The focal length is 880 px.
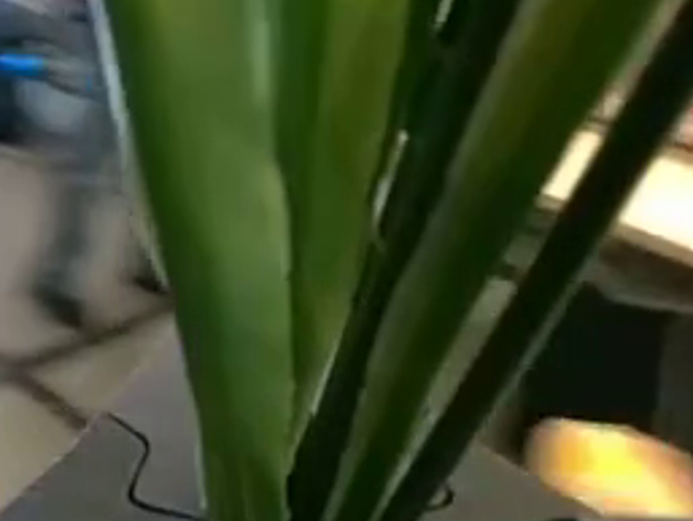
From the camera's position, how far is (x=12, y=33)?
11.456 ft

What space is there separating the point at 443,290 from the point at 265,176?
16 mm

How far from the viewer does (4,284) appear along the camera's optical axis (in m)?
2.541

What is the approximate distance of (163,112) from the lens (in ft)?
0.211

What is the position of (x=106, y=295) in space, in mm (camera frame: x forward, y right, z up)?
(2674, -748, -111)

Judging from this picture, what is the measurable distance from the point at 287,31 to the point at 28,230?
3064 millimetres

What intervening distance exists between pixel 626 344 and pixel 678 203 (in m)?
0.331

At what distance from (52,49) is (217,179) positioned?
12.145ft

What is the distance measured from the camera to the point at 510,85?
2.58 inches

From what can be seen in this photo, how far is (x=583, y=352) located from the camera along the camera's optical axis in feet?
7.253

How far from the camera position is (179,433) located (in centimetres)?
7.1

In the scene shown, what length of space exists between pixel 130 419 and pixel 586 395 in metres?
2.219

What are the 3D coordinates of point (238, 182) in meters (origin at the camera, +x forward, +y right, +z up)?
(0.067, -0.008, 0.006)

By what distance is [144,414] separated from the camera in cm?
7.4

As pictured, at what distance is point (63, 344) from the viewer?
2339 mm

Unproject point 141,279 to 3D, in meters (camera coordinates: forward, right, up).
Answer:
(2.841, -0.676, -0.063)

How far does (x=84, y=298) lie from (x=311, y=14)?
267.4cm

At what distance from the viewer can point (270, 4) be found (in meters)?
0.065
